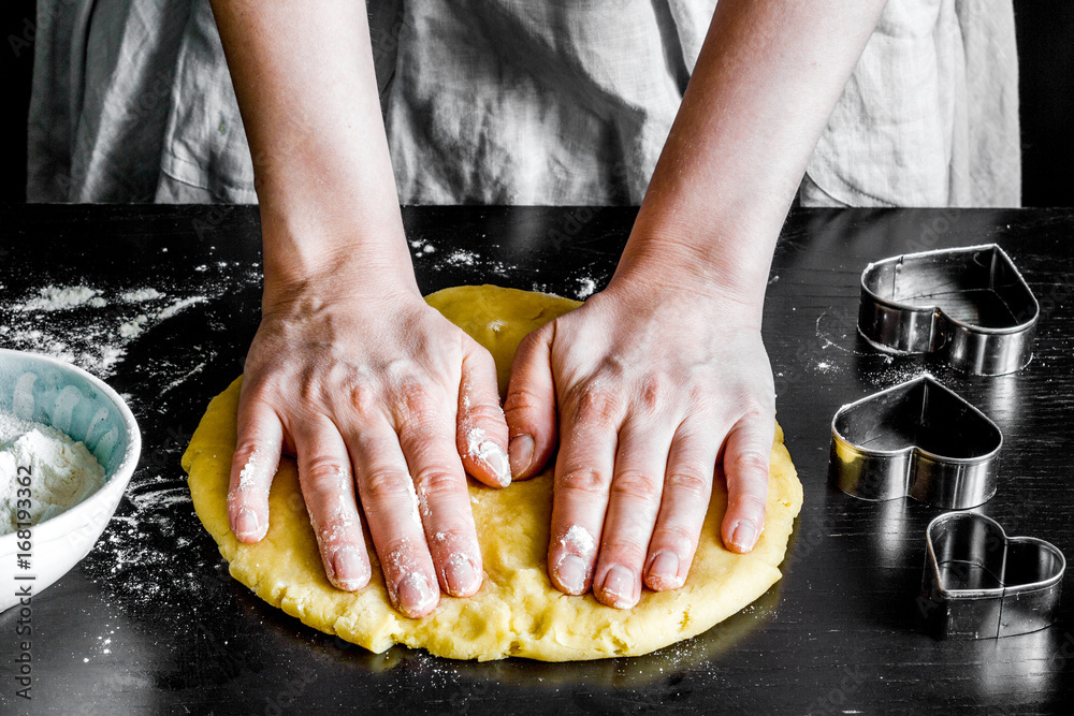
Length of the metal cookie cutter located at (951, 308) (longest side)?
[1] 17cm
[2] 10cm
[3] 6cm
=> [2] 10cm
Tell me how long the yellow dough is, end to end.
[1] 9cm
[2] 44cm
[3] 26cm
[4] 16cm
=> [3] 26cm
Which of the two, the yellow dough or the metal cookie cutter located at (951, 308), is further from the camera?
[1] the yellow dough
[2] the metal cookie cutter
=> [2] the metal cookie cutter
